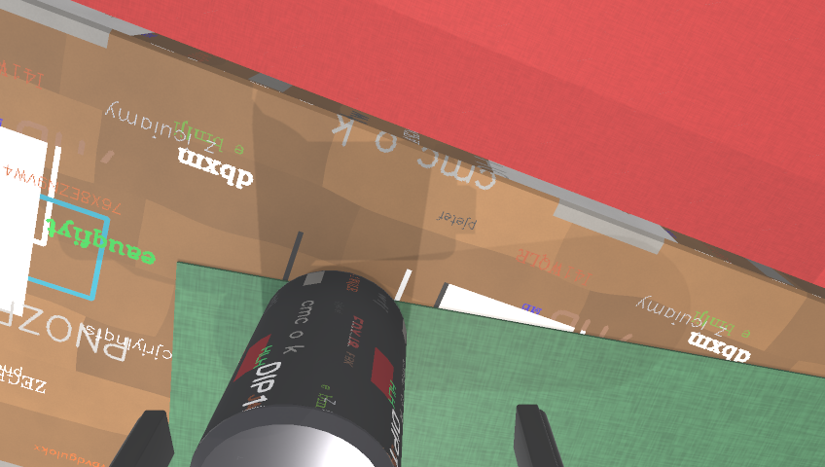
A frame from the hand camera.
Prompt: Suppose you drive the end effector forward by 8cm. Would you still come up short of the can?
Response: No

Prompt: How far in the gripper's pointing direction does the point at (200, 345) lie beyond the fingertips? Tell me briefly.
Response: Around 14.4cm to go.

Prompt: How much must you move, and which ways, to put your fingers on the point at (125, 60)? Tell me briefly.
Response: Estimate: 10.5cm to the left, 7.5cm up and 14.7cm forward.

Prompt: How far is the point at (65, 255) from me, looking through this camera? Tell me briefly.
Response: Estimated at 29.2cm.

Prompt: My fingers vs the can: how far apart, left to right? Tell me briefly.
Response: 1.5cm to the left, approximately.

